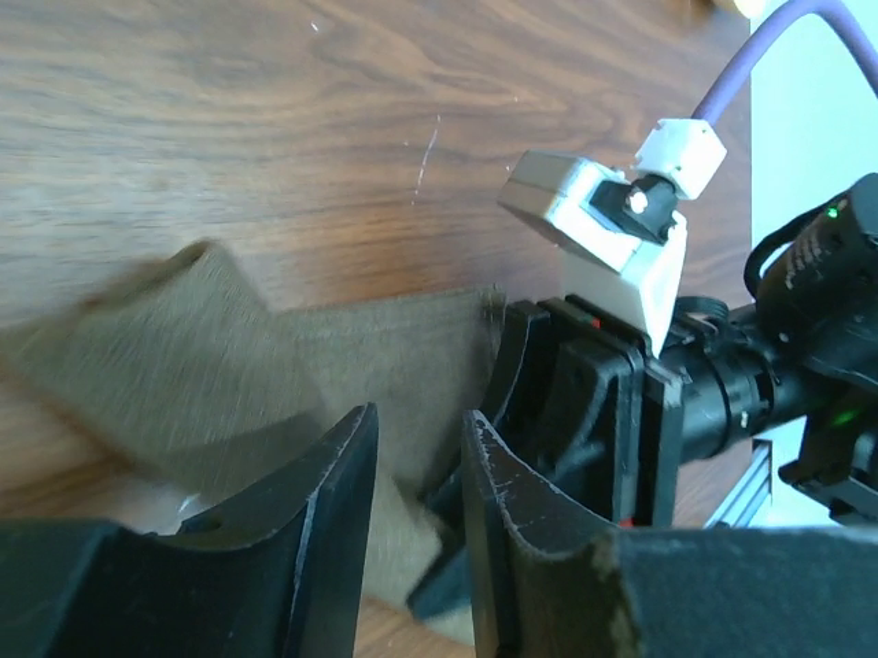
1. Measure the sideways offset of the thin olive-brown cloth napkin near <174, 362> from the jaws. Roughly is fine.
From here, 0.07 m left.
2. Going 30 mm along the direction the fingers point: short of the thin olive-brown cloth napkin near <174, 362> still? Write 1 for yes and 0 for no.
0
